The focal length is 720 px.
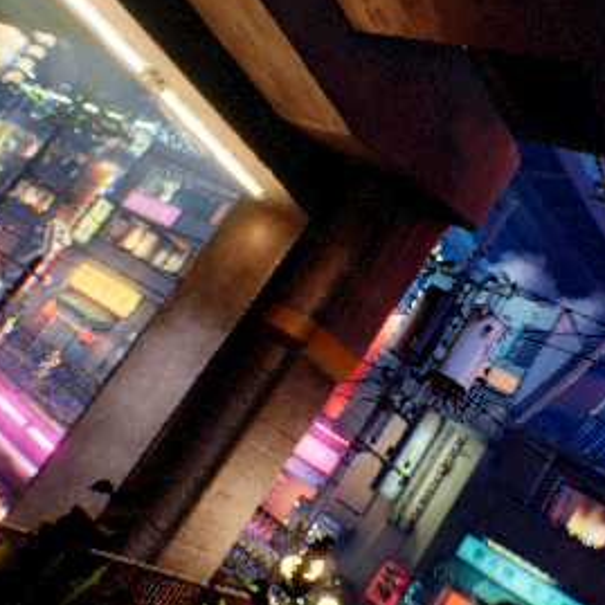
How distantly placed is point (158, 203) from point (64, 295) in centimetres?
641

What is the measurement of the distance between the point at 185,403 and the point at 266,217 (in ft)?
10.1

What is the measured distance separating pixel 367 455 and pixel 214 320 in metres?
16.9

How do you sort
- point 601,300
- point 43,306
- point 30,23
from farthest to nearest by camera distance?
point 601,300 > point 43,306 > point 30,23

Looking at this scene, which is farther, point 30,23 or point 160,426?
point 30,23

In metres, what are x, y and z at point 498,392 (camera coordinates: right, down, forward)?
(6.95, 3.21, 24.47)

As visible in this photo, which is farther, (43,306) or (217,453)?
(43,306)

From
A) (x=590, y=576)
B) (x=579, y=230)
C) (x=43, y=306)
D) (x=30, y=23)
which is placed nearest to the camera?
(x=590, y=576)

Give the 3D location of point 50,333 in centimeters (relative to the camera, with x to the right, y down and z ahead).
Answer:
(-1237, 172, 3887)

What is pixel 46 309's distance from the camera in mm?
38430

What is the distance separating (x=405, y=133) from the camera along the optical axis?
9409mm

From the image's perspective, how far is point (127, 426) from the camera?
34.8 feet

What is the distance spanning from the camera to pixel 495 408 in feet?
80.2

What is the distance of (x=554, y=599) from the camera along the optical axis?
1854cm

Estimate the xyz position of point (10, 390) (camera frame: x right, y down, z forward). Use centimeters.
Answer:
(-661, 210, 1793)

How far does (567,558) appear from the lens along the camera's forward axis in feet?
58.9

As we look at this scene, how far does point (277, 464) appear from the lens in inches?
426

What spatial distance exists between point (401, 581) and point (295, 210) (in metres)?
15.6

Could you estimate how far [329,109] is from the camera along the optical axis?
865cm

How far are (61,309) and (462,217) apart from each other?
31.3m

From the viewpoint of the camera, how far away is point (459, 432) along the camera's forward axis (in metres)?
24.7

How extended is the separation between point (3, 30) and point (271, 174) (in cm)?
6872

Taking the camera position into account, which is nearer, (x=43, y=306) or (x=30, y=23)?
(x=30, y=23)
